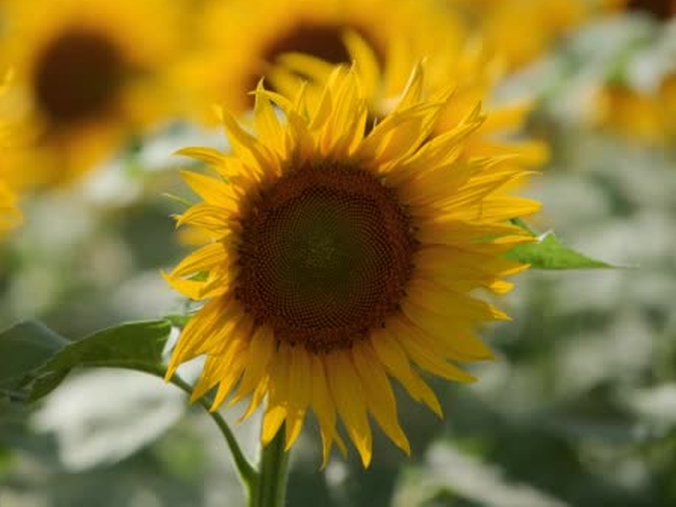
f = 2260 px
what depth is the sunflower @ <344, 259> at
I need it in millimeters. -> about 1172 mm
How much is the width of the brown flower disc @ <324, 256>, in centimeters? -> about 9.6 cm
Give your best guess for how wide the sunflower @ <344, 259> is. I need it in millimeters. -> about 193 mm
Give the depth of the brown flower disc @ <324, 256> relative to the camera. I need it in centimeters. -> about 116.2 cm
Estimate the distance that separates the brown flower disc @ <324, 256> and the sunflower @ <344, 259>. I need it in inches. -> about 0.6 in
